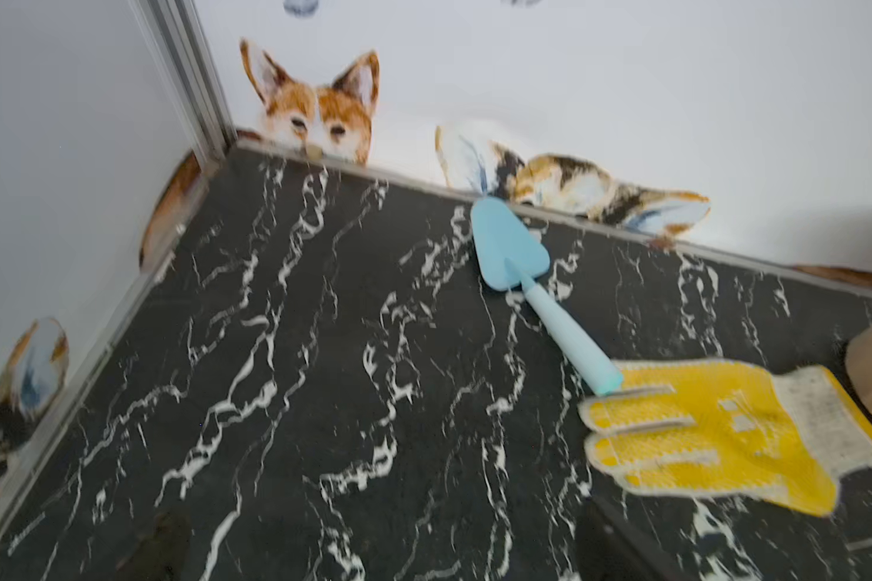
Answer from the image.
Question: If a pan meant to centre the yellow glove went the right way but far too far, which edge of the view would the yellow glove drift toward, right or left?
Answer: Left

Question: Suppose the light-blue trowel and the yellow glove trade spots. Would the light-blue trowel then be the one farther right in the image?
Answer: Yes

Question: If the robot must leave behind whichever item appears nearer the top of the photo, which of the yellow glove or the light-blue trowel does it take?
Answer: The yellow glove

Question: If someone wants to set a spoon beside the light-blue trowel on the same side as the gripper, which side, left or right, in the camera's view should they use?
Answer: Left

